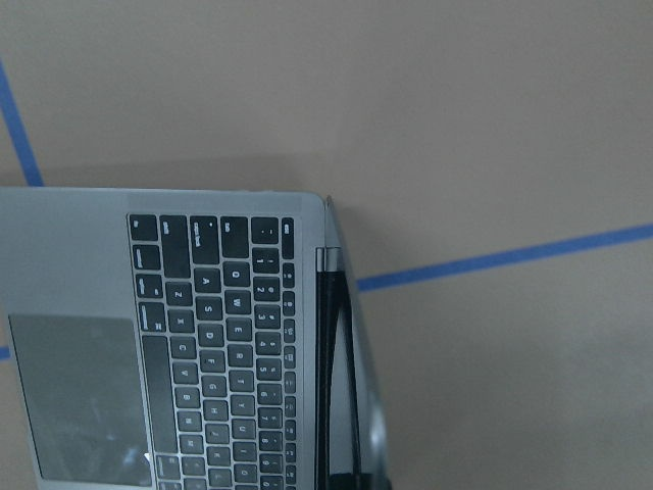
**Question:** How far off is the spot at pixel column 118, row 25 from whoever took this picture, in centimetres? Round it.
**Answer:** 28

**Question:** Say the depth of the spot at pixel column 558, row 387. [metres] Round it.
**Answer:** 0.36

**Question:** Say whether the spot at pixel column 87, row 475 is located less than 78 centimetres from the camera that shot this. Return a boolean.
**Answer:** True

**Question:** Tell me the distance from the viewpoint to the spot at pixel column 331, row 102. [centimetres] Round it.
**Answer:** 29

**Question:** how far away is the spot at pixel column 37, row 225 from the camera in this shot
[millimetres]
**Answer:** 274

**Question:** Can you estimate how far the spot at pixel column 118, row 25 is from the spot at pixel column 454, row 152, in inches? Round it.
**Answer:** 9

